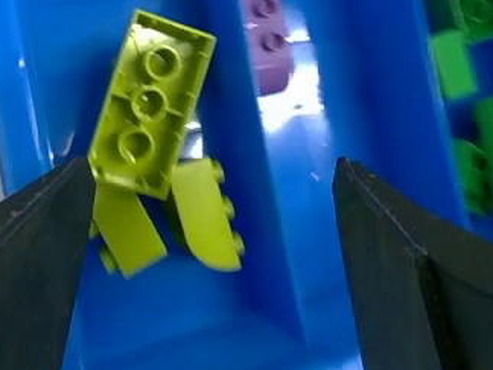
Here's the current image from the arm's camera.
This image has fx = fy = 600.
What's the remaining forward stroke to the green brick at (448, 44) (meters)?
Along the gripper's pointing direction, the green brick at (448, 44) lies ahead of the fingertips by 0.123 m.
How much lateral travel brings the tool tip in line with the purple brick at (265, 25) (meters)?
The sideways correction needed to align the end effector with the purple brick at (265, 25) is 0.020 m to the right.
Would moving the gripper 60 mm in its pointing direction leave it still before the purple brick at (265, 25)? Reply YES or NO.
YES
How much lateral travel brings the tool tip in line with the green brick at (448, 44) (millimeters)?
Centering the tool tip on the green brick at (448, 44) calls for a sideways translation of 110 mm to the right.
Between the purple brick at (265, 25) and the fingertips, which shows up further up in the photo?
In the photo, the purple brick at (265, 25) appears further up.
